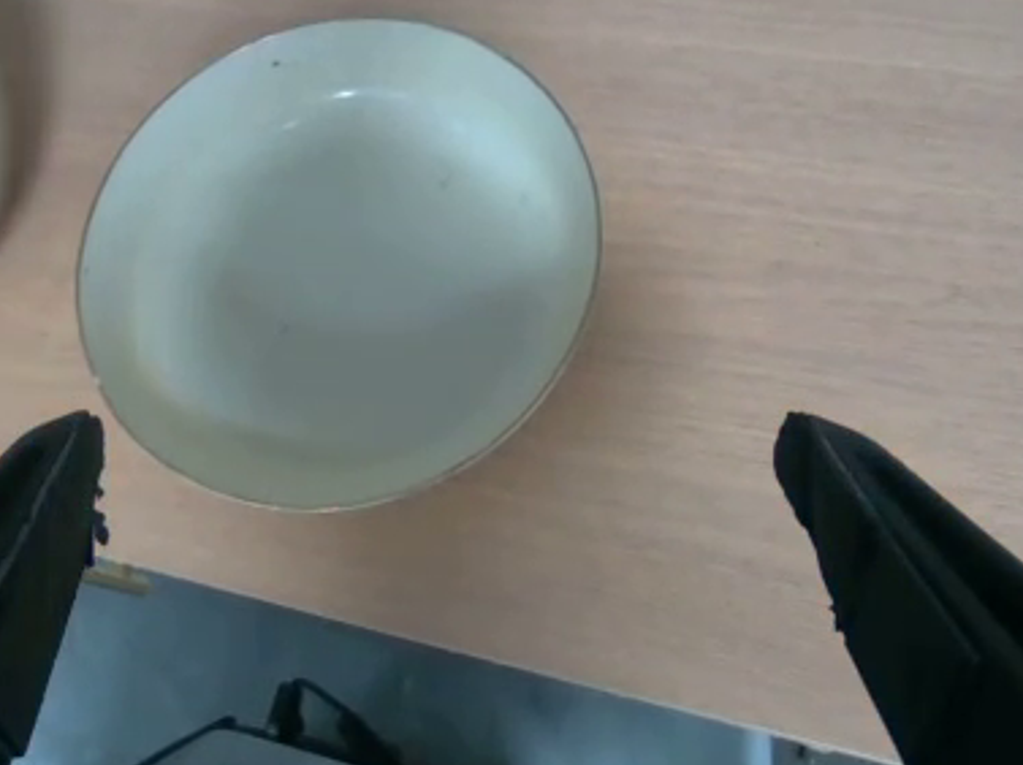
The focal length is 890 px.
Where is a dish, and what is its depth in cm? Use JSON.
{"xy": [340, 256], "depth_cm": 26.4}
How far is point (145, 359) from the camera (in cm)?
25.6
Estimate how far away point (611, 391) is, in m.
0.245
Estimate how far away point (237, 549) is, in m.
0.257
